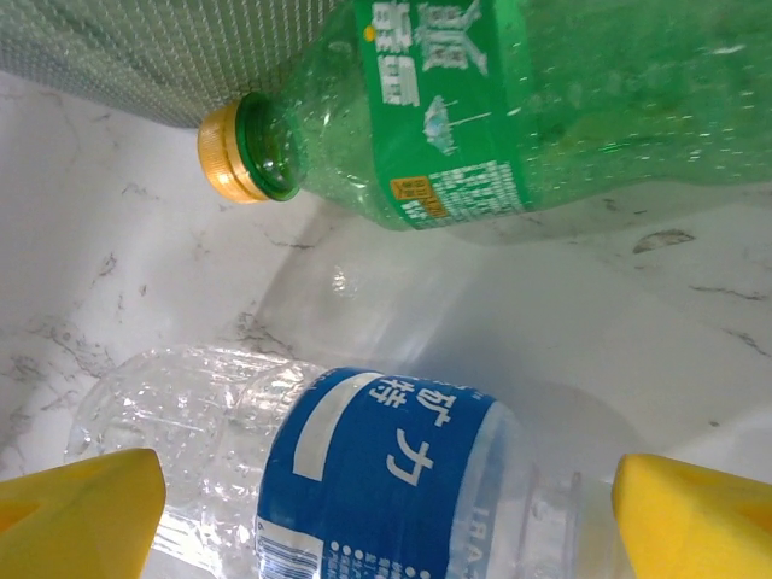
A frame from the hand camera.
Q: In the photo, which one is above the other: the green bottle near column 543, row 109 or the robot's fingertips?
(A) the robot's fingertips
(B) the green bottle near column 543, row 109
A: (B) the green bottle near column 543, row 109
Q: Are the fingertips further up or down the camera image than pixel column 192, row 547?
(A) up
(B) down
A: (A) up
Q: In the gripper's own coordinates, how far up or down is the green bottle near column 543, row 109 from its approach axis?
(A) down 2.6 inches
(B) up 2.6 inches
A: (B) up 2.6 inches
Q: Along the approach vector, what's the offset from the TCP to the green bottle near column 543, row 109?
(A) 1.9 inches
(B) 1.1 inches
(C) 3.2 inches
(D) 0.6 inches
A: (B) 1.1 inches
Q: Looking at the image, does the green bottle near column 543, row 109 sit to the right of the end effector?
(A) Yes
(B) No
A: (A) Yes
